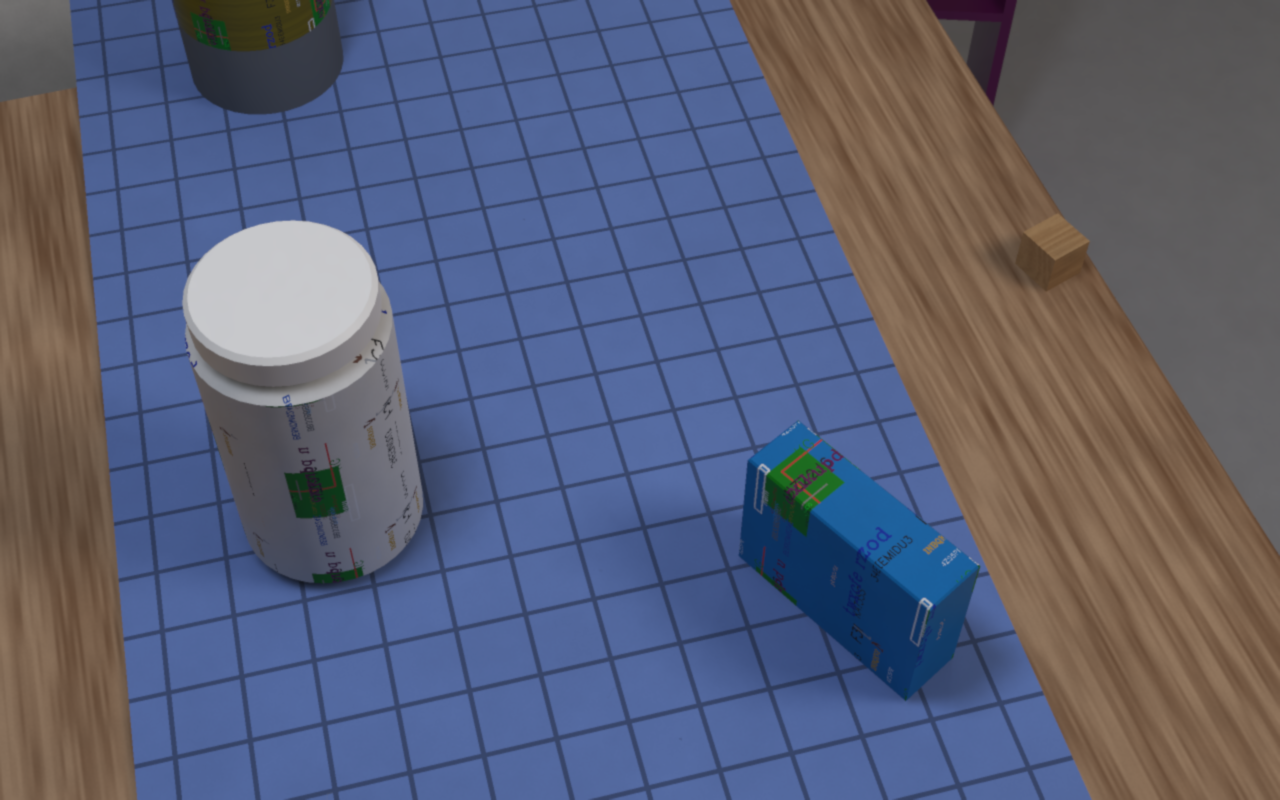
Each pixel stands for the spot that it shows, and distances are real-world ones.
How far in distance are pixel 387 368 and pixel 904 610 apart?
20.1 centimetres

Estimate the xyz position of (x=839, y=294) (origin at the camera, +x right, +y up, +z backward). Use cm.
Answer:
(9.0, 4.7, -76.5)

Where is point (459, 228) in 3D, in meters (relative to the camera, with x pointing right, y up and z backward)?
(-0.084, 0.079, -0.789)

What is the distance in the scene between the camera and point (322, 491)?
2.021 ft

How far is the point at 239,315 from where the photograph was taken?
0.57 m

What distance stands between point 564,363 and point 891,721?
21.3cm

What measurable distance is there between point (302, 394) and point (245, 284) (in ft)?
0.14

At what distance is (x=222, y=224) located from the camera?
2.591 feet

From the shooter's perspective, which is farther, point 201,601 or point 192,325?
point 201,601

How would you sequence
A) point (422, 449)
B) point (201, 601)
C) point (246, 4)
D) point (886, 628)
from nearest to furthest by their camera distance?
1. point (886, 628)
2. point (201, 601)
3. point (422, 449)
4. point (246, 4)

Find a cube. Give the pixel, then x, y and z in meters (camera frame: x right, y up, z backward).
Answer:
[1052, 252], at (0.183, 0.066, -0.757)

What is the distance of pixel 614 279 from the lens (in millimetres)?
770

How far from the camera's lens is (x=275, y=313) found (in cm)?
57.4

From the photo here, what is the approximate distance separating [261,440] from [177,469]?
128mm

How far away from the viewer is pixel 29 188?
0.81 m

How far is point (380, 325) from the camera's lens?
0.59 m

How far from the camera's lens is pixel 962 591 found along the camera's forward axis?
23.71 inches

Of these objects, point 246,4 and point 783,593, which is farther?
point 246,4
